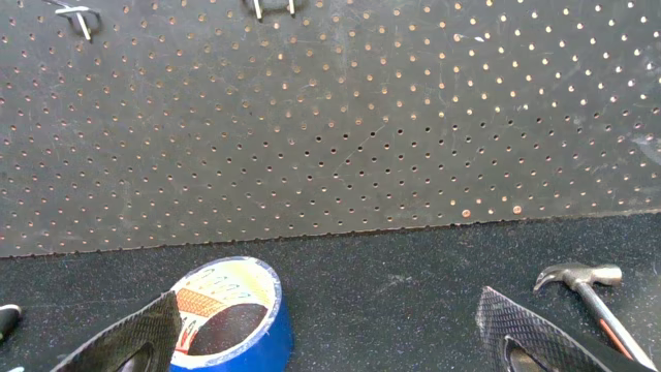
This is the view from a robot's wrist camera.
To avoid crossing, the arm entering from the image's right edge should take which object, the tape roll near (219, 304) or the hammer near (574, 273)?
A: the tape roll
B: the hammer
=> B: the hammer
If the hammer near (574, 273) were turned to face away from the tape roll near (219, 304), which way would it face in the image, left or right?
A: right
B: left
=> A: right
